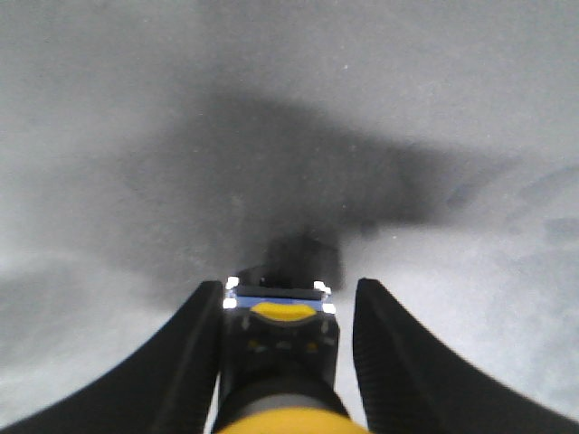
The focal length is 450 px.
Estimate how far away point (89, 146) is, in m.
0.14
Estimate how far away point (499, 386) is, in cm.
7.3
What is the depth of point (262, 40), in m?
0.14
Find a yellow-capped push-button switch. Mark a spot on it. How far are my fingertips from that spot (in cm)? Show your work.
Where the fingertips would meet: at (289, 314), depth ≈ 12.0 cm
Yellow-capped push-button switch: at (278, 312), depth ≈ 10.8 cm
Ahead = object depth - fingertip depth = 10.8 - 12.0 = -1.2 cm
Right of the fingertips ≈ -0.3 cm
Down from the fingertips ≈ -0.4 cm
Straight-line distance = √(ahead² + right² + down²) = √((-1.2)² + (-0.3)² + (-0.4)²) = 1.3 cm
